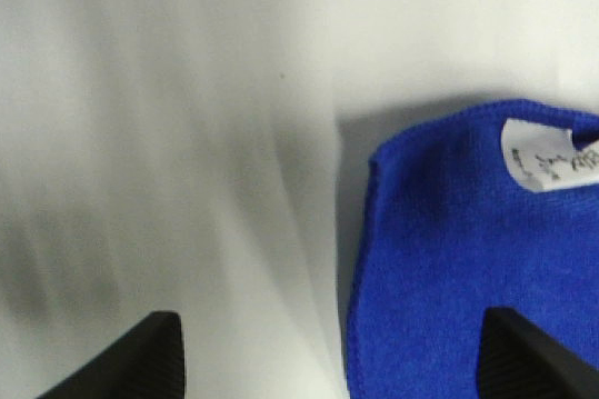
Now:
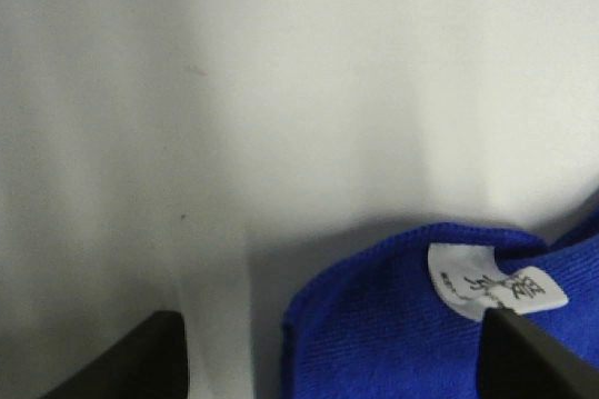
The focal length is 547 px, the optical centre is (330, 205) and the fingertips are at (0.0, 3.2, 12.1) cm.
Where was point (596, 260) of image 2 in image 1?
out of view
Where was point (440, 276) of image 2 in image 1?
[511, 152]
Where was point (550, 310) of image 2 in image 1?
out of view
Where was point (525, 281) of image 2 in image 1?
[587, 154]
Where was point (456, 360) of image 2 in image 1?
[524, 230]
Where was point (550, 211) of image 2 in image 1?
out of view
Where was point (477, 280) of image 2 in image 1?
[548, 159]
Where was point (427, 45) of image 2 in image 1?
out of view
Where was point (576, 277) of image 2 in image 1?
out of view
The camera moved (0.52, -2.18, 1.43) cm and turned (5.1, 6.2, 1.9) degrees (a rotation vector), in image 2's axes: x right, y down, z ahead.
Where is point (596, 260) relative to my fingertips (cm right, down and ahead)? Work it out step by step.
Same point in image 1: out of view, so can't triangulate
Estimated depth ≈ 15.6 cm
Right of the camera = (x − centre x) × depth / focal length = (596 − 330) × 15.6 / 547 = 7.6 cm
Down from the camera = (y − centre y) × depth / focal length = (260 − 205) × 15.6 / 547 = 1.6 cm
Offset = (right, down, depth) − fingertips = (7.6, 1.6, 15.6) − (0.0, 3.2, 12.1) = (7.6, -1.6, 3.5) cm
Between the fingers? no
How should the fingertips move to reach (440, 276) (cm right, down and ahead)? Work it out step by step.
Same point in image 1: (511, 152)
Lens distortion: small
Corrected for the turn = (511, 152) rotated by (-5.1, -6.2, -1.9) degrees = (446, 197)
Parallax in y = 197 − 276 = -79 px
Pixels from centre = 197 − 205 = -8 px
Depth = (focal length × move down − pixels from centre × move ahead) / parallax = (547 × (-2.18) − (-8) × 1.43) / (-79) = (-1192.46 − (-11.44)) / (-79) = -1181.02 / (-79) = 14.9 cm
Right of the camera = (x − centre x) × depth / focal length = (440 − 330) × 14.9 / 547 = 3.0 cm
Down from the camera = (y − centre y) × depth / focal length = (276 − 205) × 14.9 / 547 = 1.9 cm
Offset = (right, down, depth) − fingertips = (3.0, 1.9, 14.9) − (0.0, 3.2, 12.1) = (3.0, -1.3, 2.8) cm
Between the fingers? no
